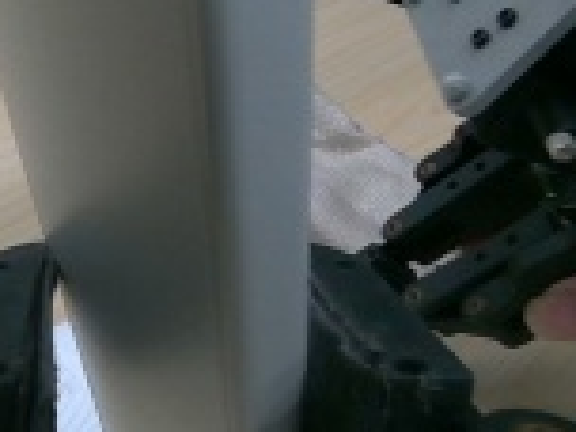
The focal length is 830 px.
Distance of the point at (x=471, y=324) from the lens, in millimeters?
Approx. 255 millimeters.
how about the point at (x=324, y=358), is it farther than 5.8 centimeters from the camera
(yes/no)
Yes.
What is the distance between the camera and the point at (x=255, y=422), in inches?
Approx. 3.3 inches.
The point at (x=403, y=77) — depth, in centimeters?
Approx. 51.1 centimeters.
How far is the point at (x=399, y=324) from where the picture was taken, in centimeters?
Approx. 8.7 centimeters.
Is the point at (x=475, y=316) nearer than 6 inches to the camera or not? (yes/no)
No.
